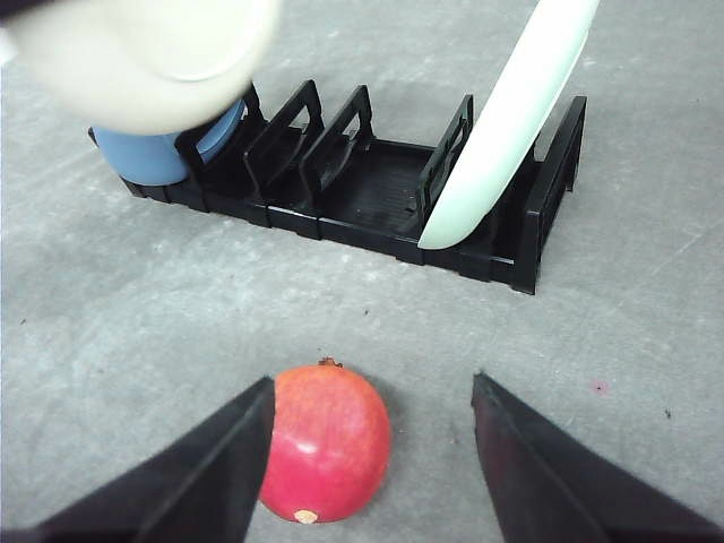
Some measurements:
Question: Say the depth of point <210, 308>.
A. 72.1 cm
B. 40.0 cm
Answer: B

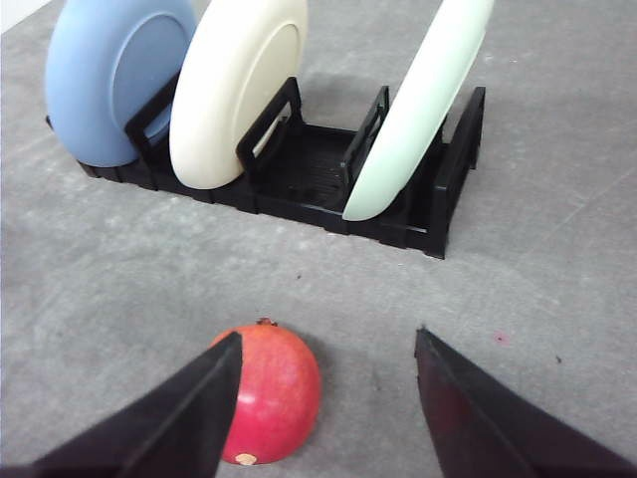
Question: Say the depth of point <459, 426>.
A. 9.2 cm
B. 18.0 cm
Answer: A

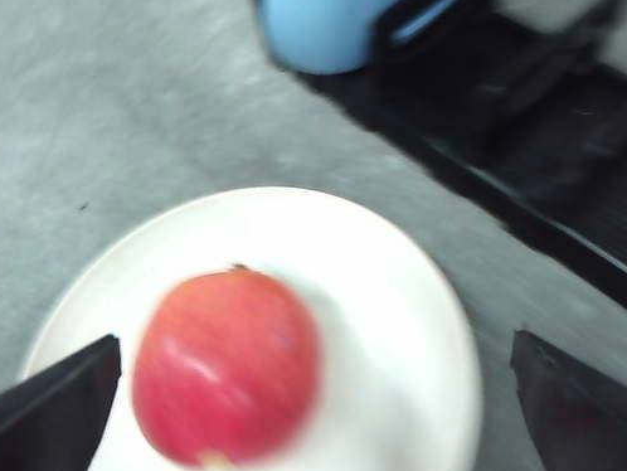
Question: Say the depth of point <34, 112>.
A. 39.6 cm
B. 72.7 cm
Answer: A

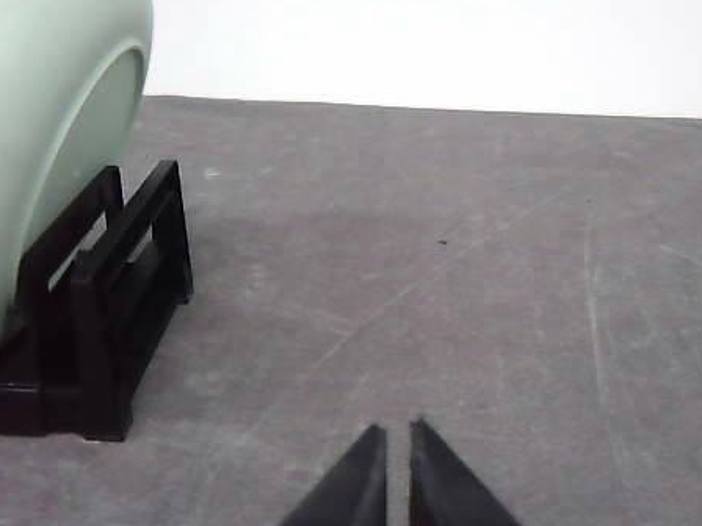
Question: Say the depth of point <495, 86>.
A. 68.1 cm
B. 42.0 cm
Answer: A

